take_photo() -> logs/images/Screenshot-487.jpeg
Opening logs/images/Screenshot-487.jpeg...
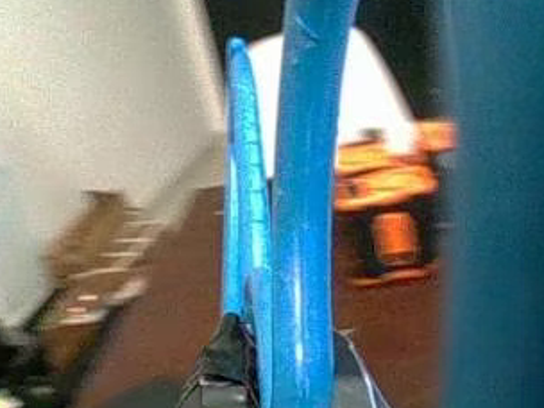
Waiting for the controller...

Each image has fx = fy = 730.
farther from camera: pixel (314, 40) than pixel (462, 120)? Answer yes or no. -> Yes
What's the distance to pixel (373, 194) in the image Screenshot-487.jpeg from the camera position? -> 61.5 cm
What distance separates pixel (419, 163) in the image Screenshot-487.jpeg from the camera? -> 65.8 cm
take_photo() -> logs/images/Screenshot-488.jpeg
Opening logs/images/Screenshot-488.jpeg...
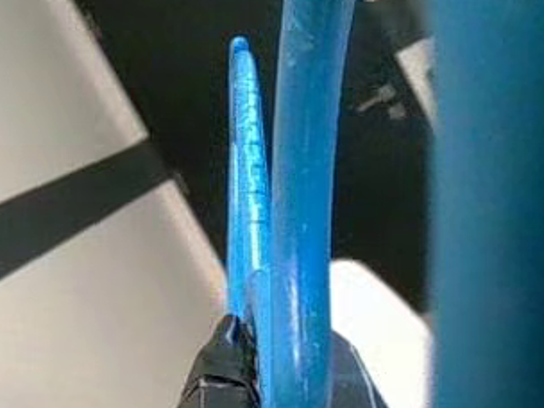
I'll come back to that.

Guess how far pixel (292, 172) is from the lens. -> 7.4 cm
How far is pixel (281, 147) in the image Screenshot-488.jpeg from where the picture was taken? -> 7.5 cm
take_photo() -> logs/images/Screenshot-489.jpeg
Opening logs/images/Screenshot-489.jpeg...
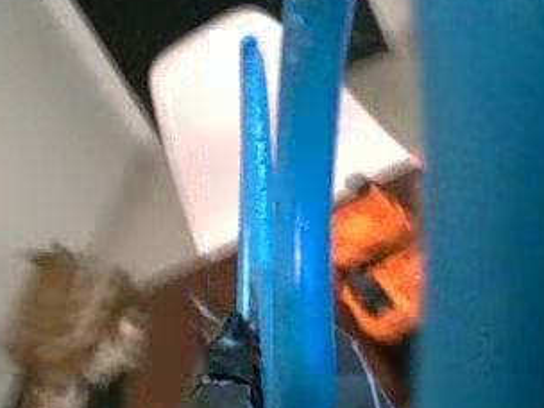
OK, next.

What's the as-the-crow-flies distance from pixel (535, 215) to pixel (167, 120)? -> 119.4 cm
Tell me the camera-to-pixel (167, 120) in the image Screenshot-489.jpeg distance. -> 120.8 cm
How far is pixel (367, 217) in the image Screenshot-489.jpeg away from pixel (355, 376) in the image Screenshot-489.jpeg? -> 44.6 cm
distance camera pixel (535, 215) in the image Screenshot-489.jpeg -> 3.8 cm
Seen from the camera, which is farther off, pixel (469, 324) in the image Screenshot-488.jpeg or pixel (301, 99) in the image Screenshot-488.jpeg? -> Pixel (301, 99) in the image Screenshot-488.jpeg
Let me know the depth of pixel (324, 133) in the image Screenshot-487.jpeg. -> 7.5 cm
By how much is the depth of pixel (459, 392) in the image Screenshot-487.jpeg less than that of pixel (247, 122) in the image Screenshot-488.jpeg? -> 10.0 cm
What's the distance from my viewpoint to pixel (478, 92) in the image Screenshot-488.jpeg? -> 4.2 cm
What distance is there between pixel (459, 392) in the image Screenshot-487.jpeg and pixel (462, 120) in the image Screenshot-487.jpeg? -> 1.6 cm
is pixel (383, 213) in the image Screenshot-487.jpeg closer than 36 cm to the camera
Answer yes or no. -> No
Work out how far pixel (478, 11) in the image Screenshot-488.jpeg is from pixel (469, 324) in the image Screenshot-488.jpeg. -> 1.8 cm
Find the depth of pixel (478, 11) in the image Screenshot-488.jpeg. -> 4.1 cm
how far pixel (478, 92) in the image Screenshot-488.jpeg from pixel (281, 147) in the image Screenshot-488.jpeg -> 3.5 cm
